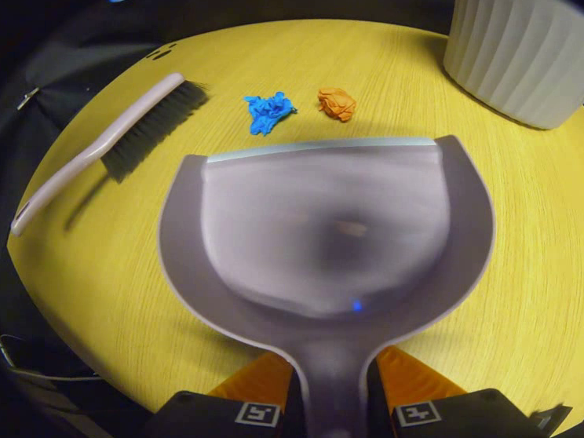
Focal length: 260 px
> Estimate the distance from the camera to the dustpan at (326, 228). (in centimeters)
16.4 cm
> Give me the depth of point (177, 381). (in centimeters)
13.6 cm
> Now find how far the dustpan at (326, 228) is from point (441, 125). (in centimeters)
15.5 cm
